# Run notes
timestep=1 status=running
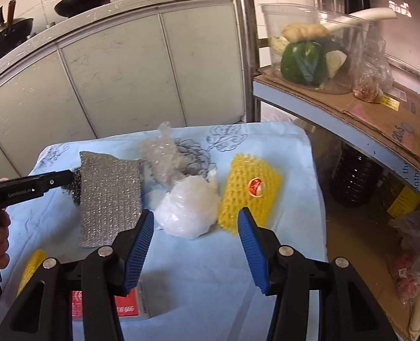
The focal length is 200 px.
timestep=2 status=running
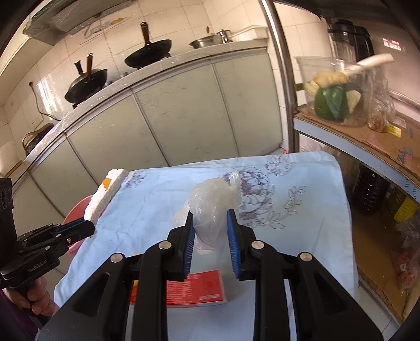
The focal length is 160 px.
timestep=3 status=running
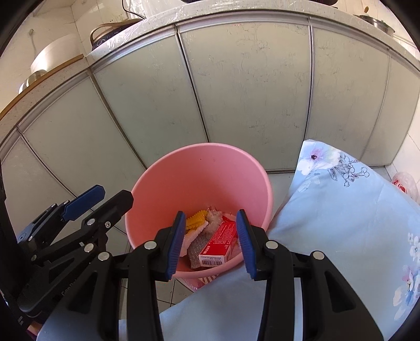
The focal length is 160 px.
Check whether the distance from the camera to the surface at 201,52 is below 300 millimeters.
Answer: No
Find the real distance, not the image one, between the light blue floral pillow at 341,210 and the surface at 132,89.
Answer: Around 662 millimeters
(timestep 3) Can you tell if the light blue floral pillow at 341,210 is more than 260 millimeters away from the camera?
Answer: No
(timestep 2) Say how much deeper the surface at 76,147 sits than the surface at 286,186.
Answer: Around 325 millimeters
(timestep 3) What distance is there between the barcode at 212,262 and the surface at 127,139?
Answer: Around 675 millimeters
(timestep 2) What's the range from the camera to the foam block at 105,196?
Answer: Around 164 millimeters
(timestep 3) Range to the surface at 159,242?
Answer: Around 84 millimeters
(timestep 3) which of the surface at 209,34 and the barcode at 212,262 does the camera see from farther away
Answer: The surface at 209,34
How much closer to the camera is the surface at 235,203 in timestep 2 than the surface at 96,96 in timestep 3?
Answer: 342 millimeters
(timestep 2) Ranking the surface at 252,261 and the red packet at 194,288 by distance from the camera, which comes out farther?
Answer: The red packet at 194,288
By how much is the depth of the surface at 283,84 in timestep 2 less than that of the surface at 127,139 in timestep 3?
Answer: 328 millimeters
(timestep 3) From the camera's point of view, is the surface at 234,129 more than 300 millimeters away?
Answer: Yes
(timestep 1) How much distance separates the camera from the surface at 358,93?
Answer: Around 269 millimeters
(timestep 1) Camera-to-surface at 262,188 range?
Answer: Around 184 millimeters
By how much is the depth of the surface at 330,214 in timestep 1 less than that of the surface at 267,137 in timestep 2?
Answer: 446 millimeters
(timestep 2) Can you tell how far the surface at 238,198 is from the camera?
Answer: Around 131 millimeters
